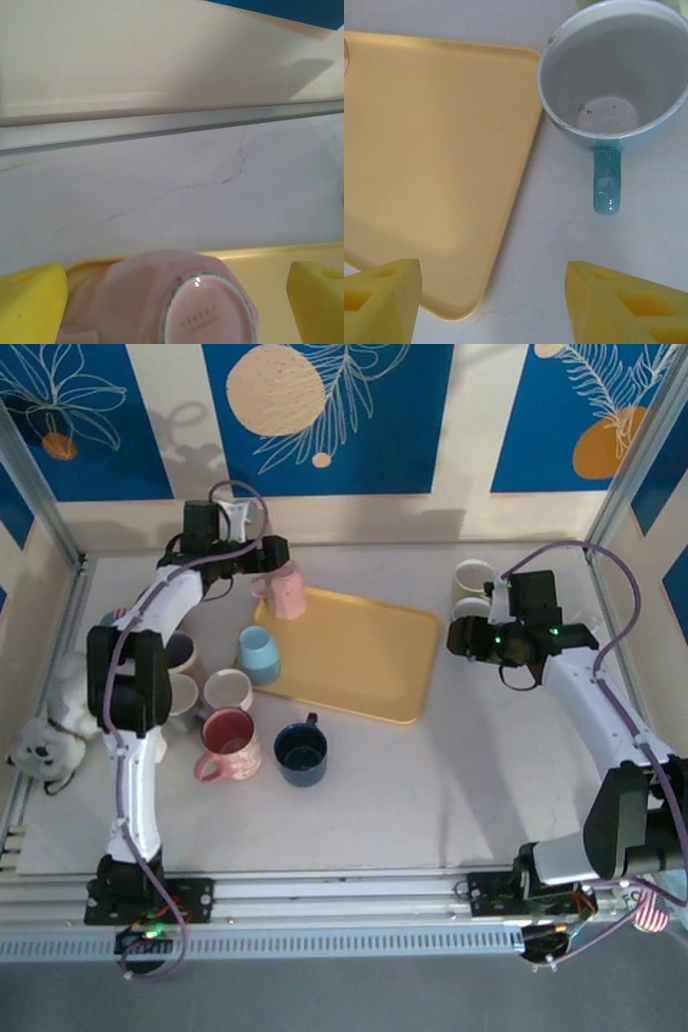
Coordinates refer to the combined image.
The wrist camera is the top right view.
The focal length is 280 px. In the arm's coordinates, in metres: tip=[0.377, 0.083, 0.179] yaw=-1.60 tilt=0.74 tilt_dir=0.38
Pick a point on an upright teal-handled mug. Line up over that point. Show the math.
Upright teal-handled mug: at (620, 79)
Where the gripper would land: (556, 245)
Gap right in the image ~ 0.058 m
Gap up in the image ~ 0.129 m
Image right, in the arm's axes = (cos(yaw), sin(yaw)) = (cos(-1.60), sin(-1.60)) = (-0.029, -1.000)
Image up, in the arm's axes = (-sin(yaw), cos(yaw)) = (1.000, -0.029)
Move = gap right * image right + gap up * image up = 0.058 * (-0.029, -1.000) + 0.129 * (1.000, -0.029) = (0.127, -0.062) m
Target = tip + move = (0.377, 0.083) + (0.127, -0.062) = (0.504, 0.021) m
Distance to move = sqrt(0.127**2 + (-0.062)**2) = 0.141 m
Lined up to begin with (within 0.02 m)? 0.141 >= 0.02, so no
